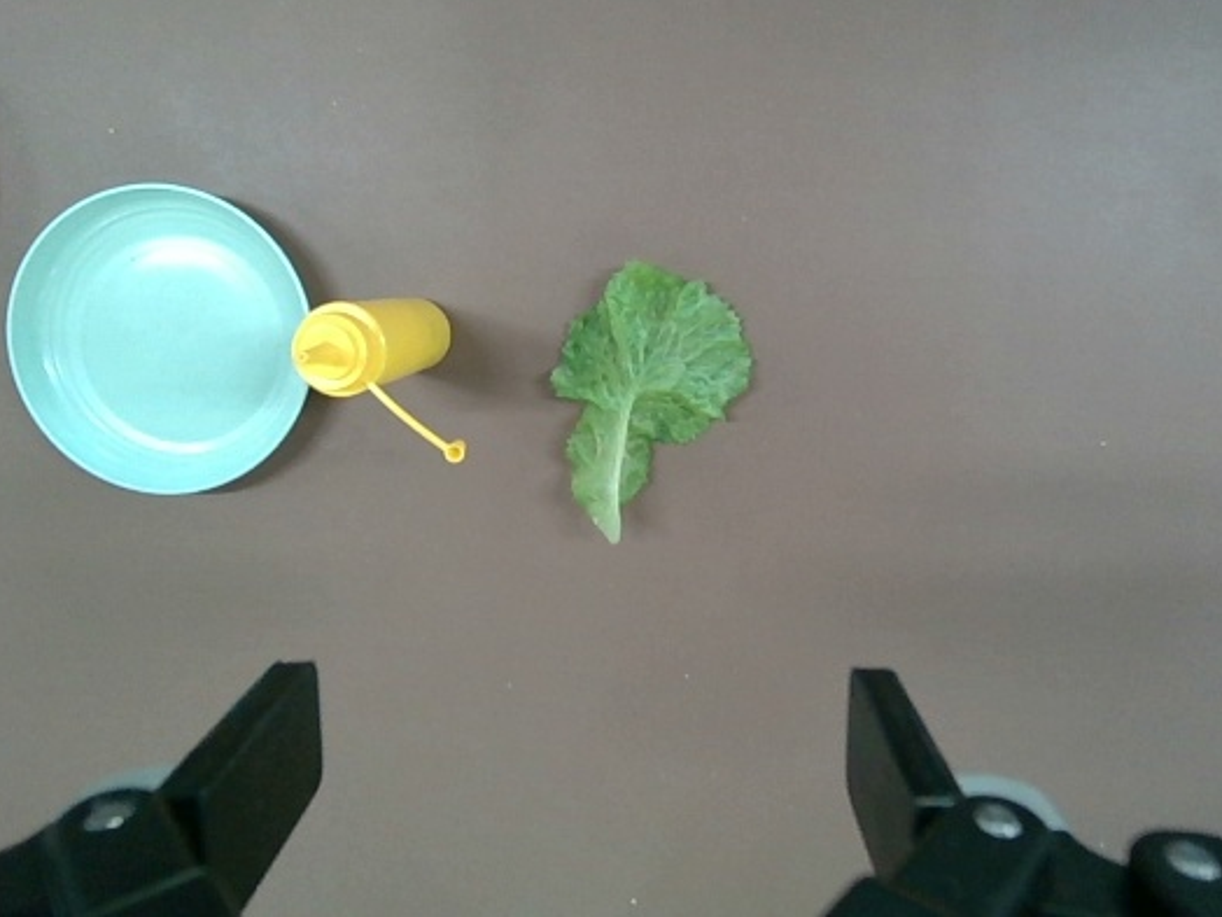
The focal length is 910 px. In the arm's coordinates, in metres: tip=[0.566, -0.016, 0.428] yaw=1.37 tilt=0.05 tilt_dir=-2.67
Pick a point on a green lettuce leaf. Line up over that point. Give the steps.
Green lettuce leaf: at (654, 362)
Going straight down, the gripper lands at: (651, 406)
Error right in the picture ≈ 0.002 m
Error up in the picture ≈ 0.029 m
Picture right, in the arm's axes = (cos(yaw), sin(yaw)) = (cos(1.37), sin(1.37)) = (0.199, 0.980)
Picture up, in the arm's axes = (-sin(yaw), cos(yaw)) = (-0.980, 0.199)
Move = error right × picture right + error up × picture up = 0.002 × (0.199, 0.980) + 0.029 × (-0.980, 0.199) = (-0.028, 0.008) m
New position = tip + move = (0.566, -0.016) + (-0.028, 0.008) = (0.538, -0.008) m
Distance to move = √((-0.028)² + 0.008²) = 0.029 m
Lined up already (within 0.02 m)? 0.029 ≥ 0.02, so no
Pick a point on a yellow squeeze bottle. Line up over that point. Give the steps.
Yellow squeeze bottle: at (353, 346)
Going straight down, the gripper lands at: (651, 406)
Error right in the picture ≈ -0.141 m
Error up in the picture ≈ 0.048 m
Picture right, in the arm's axes = (cos(yaw), sin(yaw)) = (cos(1.37), sin(1.37)) = (0.199, 0.980)
Picture up, in the arm's axes = (-sin(yaw), cos(yaw)) = (-0.980, 0.199)
Move = error right × picture right + error up × picture up = -0.141 × (0.199, 0.980) + 0.048 × (-0.980, 0.199) = (-0.075, -0.129) m
New position = tip + move = (0.566, -0.016) + (-0.075, -0.129) = (0.491, -0.145) m
Distance to move = √((-0.075)² + (-0.129)²) = 0.149 m
Lined up already (within 0.02 m)? 0.149 ≥ 0.02, so no
